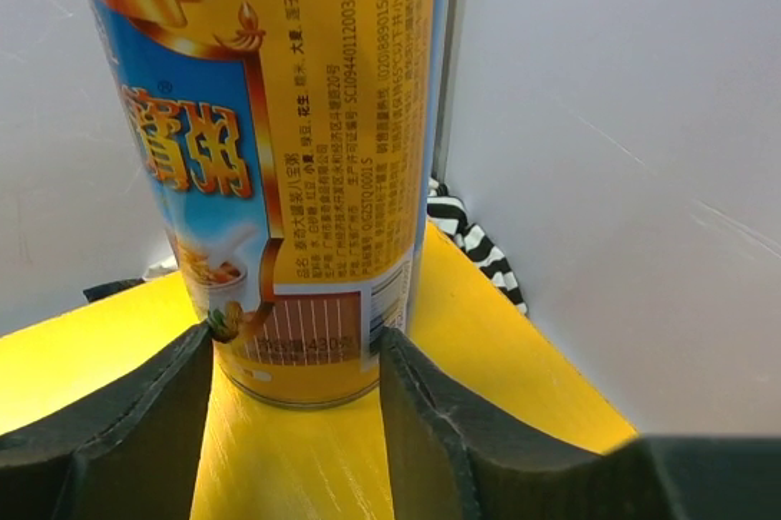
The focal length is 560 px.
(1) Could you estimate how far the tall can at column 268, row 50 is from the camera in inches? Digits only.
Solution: 3.4
